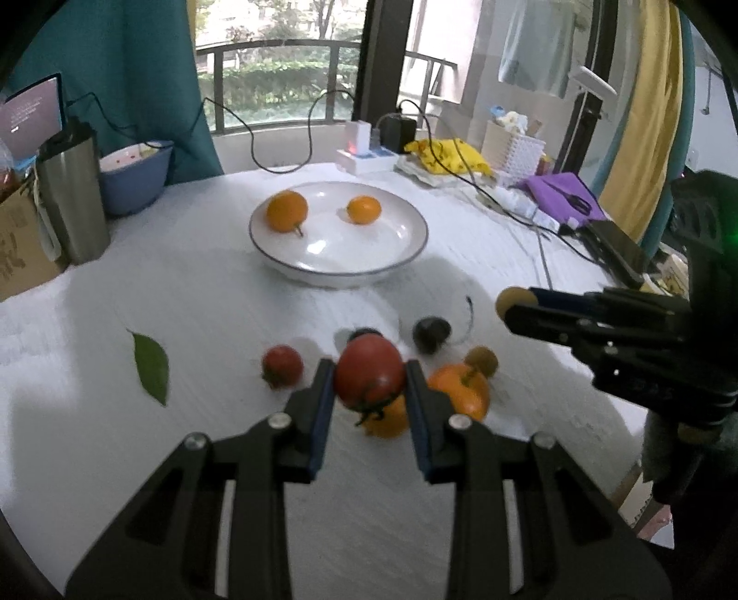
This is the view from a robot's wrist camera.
Report the depth value at the small tomato at (282, 366).
=> 15.9 centimeters
Is a red tomato in the frame? True or false?
=> True
Is the surface at (137, 417) less than 10 centimeters from the camera? True or false?
=> False
What's the z-distance of the surface at (370, 537) from the camera?
=> 11.1 centimeters
